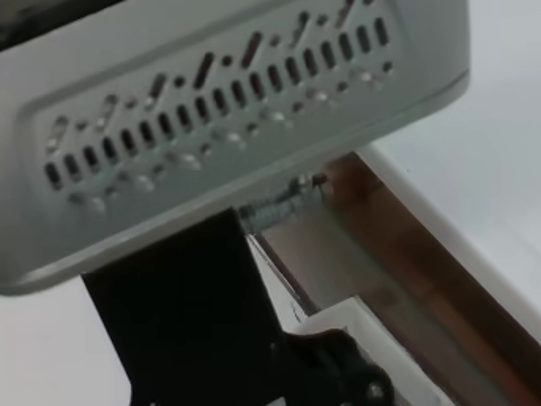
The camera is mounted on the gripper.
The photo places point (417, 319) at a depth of 37.4 centimetres.
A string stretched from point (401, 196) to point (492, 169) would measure 3.1 centimetres.
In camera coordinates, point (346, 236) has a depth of 41.1 centimetres.
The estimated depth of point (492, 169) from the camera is 33.4 centimetres.
